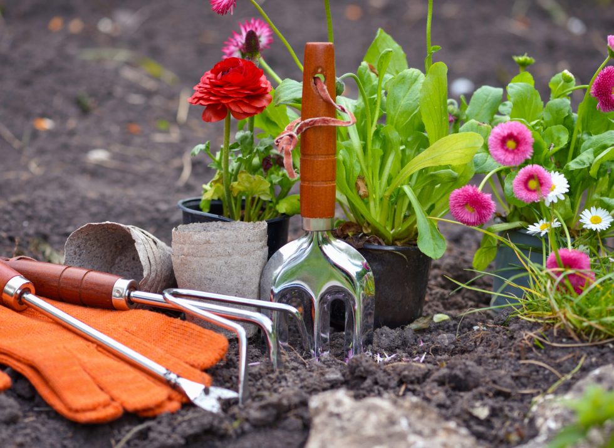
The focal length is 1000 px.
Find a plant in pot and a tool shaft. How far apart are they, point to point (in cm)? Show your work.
Plant in pot: pixel (248, 152), depth ~ 84.3 cm
Tool shaft: pixel (319, 136), depth ~ 74.1 cm
Gap across the image ~ 5.9 cm
Depth gap = 84.3 - 74.1 = 10.2 cm
Straight-line distance = sqrt(gap across the image**2 + depth gap**2) = sqrt(5.9**2 + 10.2**2) = 11.8 cm
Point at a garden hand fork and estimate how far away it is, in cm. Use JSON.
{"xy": [318, 248], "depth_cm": 76.7}
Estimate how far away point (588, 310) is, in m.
0.69
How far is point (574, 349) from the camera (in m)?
0.69
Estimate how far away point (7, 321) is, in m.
0.74
